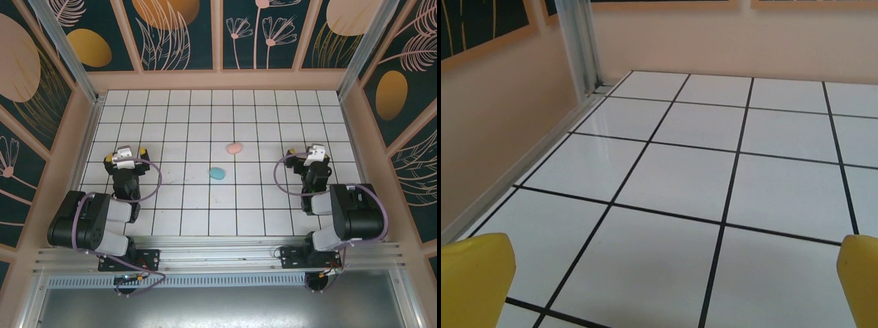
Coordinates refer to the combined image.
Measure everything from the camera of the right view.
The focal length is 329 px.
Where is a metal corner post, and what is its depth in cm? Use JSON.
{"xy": [568, 14], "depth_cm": 50.3}
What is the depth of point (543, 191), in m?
0.312
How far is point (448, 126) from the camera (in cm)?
33.1
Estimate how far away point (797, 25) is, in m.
0.454
